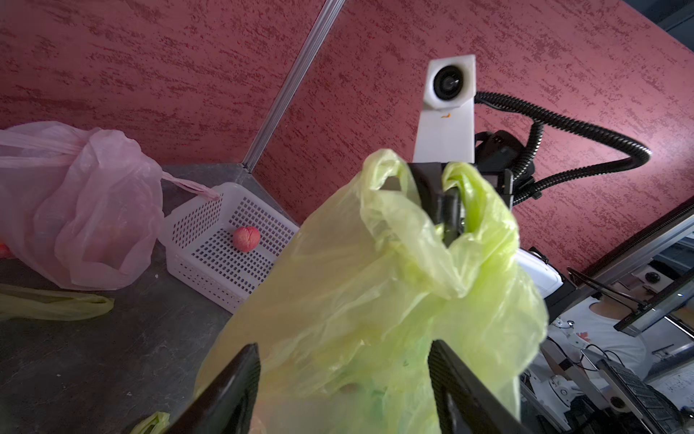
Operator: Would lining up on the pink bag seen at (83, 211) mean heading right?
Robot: no
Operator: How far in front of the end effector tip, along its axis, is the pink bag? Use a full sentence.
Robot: The along-axis distance from the fingertips to the pink bag works out to 22.5 centimetres.
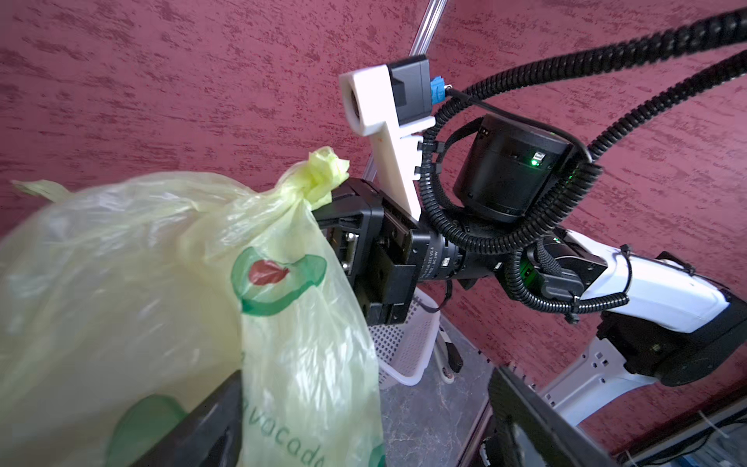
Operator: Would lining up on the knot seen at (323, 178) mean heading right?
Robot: no
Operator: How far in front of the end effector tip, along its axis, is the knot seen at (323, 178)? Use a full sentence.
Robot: The along-axis distance from the fingertips to the knot seen at (323, 178) works out to 6.1 centimetres.
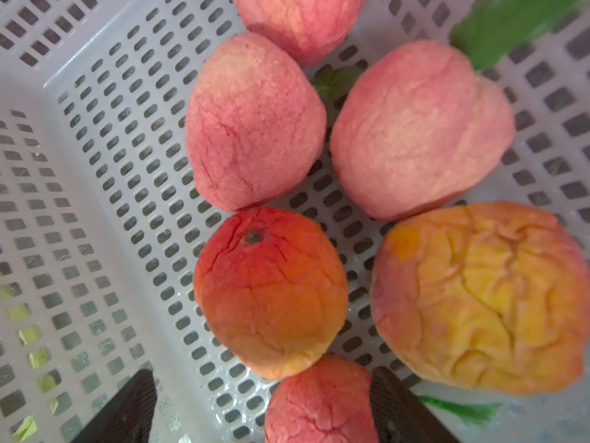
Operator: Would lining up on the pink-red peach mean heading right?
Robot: yes
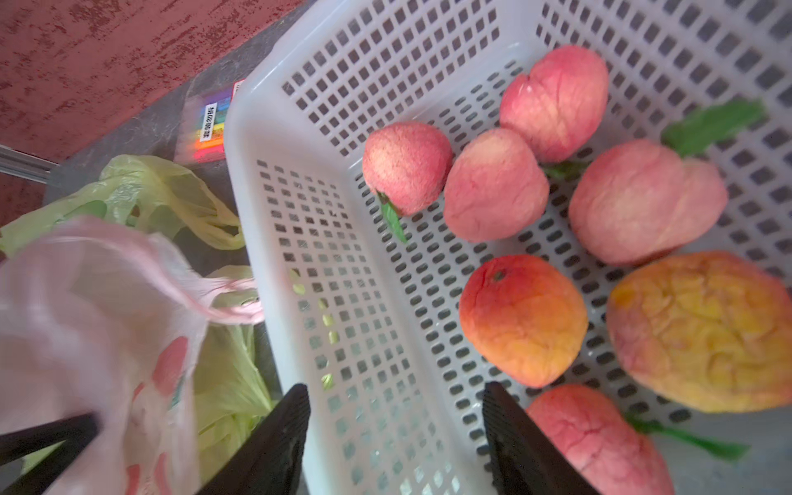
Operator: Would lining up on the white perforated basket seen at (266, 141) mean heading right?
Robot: no
